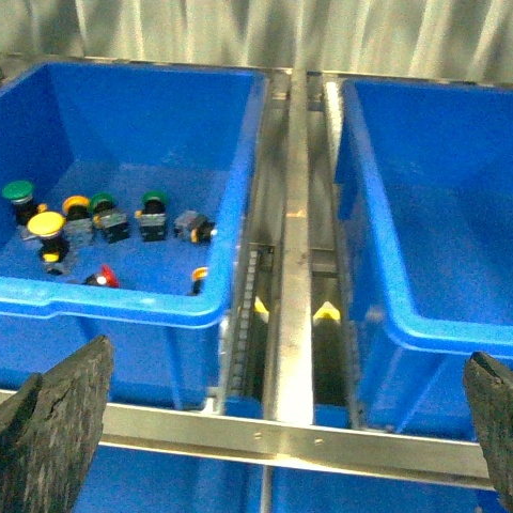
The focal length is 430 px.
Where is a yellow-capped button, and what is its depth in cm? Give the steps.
Pixel: (47, 224)
Endpoints: (27, 224), (64, 224)
Apparent size = 64 − 27 = 37 px
Physical size ≈ 4.6 cm
Depth = focal length × physical size / apparent size = 430 × 4.6 / 37 = 53.5 cm
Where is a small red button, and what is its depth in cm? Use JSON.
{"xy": [107, 275], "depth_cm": 51.2}
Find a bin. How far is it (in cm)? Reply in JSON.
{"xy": [66, 294], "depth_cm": 29.7}
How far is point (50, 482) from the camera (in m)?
0.075
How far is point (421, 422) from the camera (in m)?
0.385
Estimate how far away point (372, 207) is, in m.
0.411
